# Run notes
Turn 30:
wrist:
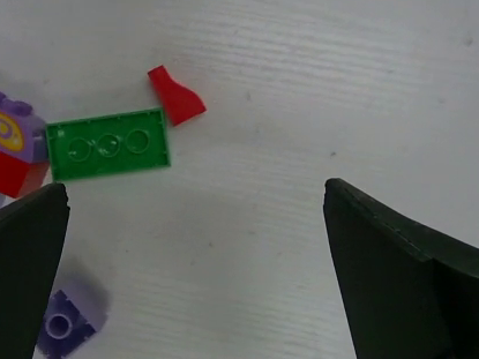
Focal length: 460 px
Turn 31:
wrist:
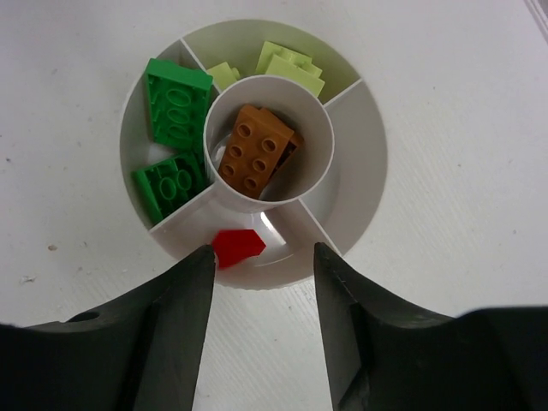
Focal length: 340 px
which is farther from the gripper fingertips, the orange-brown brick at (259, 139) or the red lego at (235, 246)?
red lego
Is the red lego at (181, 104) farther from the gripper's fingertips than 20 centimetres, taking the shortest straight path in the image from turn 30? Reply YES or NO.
NO
